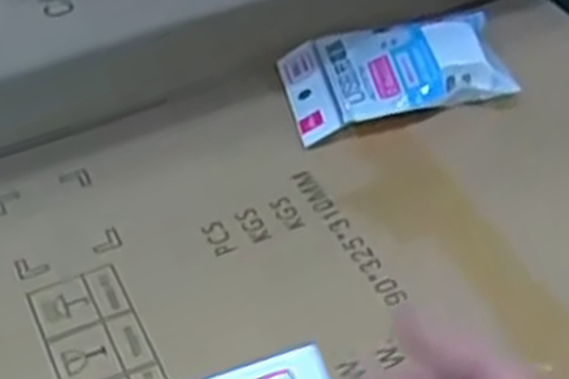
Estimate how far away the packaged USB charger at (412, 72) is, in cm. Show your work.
Edge pixels: (287, 100), (490, 47)
True size ≈ 13.0 cm
Apparent size = √((490 − 287)² + (100 − 47)²) = 210 px
Focal length ≈ 1010 px
Depth = focal length × true size ÷ apparent size = 1010 × 13.0 ÷ 210 = 62.5 cm
